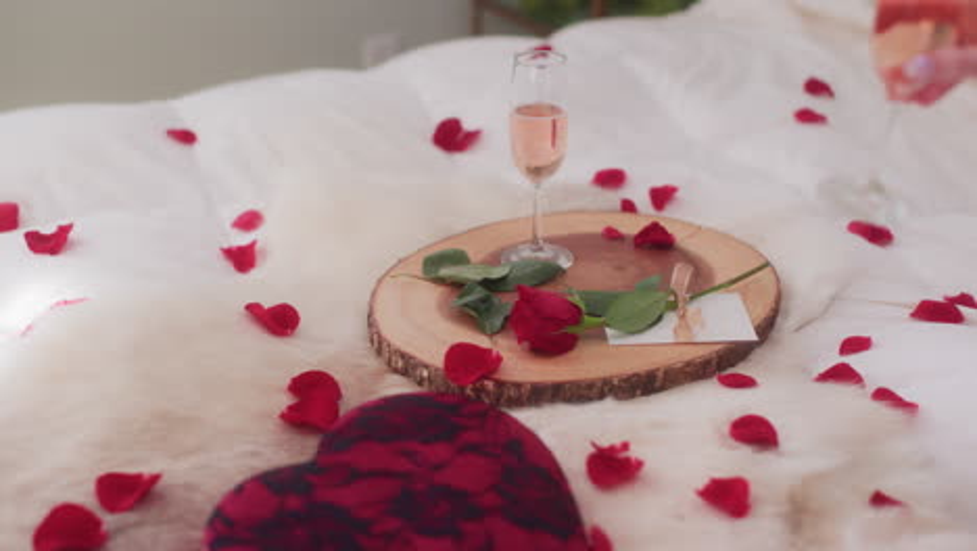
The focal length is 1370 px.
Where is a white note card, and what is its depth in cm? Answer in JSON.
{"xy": [708, 328], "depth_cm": 126.1}
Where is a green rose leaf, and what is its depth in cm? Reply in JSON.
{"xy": [608, 297], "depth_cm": 130.1}
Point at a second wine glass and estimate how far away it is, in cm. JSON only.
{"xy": [539, 140], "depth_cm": 134.7}
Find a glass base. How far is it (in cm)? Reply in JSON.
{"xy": [539, 253], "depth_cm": 138.6}
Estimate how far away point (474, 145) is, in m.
1.699
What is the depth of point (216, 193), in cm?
158.9
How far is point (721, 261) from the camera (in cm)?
138.8
